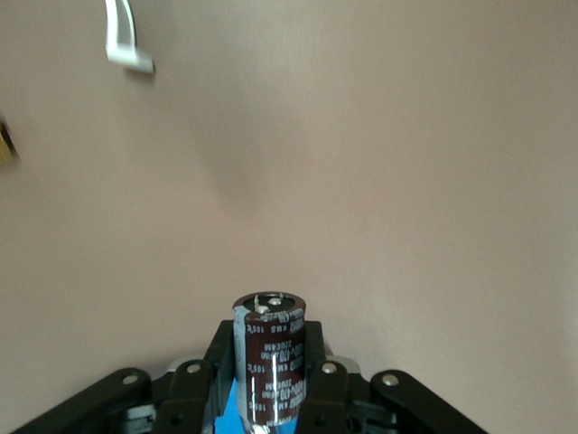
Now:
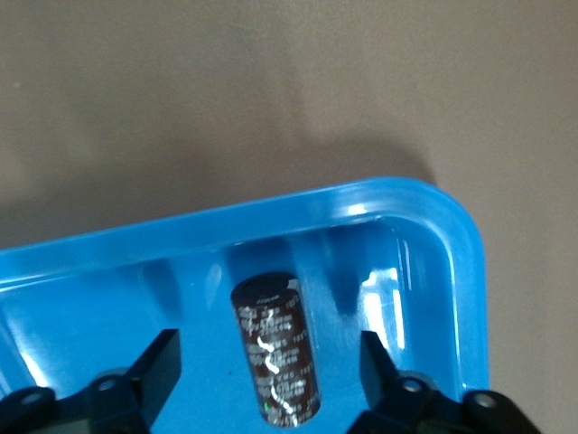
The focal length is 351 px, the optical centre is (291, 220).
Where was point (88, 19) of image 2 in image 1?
[175, 291]
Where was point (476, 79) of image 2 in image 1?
[342, 308]
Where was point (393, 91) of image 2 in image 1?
[307, 314]
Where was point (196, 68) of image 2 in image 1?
[221, 308]
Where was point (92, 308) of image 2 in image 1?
hidden
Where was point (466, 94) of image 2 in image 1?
[339, 314]
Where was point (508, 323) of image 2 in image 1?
hidden
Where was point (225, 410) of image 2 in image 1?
out of view
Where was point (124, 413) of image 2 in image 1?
on the gripper
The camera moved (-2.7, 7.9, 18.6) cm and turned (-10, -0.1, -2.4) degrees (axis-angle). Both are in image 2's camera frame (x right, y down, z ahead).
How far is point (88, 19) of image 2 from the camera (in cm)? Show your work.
In image 1: (175, 291)
Lens distortion: small
Without the rotation = (175, 291) rotated by (10, 0.1, 2.4) degrees = (176, 224)
Disparity in y = 224 - 19 = 205 px
Pixels from centre = 224 - 220 = 4 px
Depth = (focal length * move down - pixels from centre * move ahead) / disparity = (351 * 7.9 - 4 * 18.6) / 205 = (2772.9 - 74.4) / 205 = 2698.5 / 205 = 13.2 cm
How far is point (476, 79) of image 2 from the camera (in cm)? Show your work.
In image 1: (342, 308)
Lens distortion: small
Without the rotation = (342, 308) rotated by (10, 0.1, 2.4) degrees = (339, 247)
Disparity in y = 247 - 79 = 168 px
Pixels from centre = 247 - 220 = 27 px
Depth = (focal length * move down - pixels from centre * move ahead) / disparity = (351 * 7.9 - 27 * 18.6) / 168 = (2772.9 - 502.2) / 168 = 2270.7 / 168 = 13.5 cm
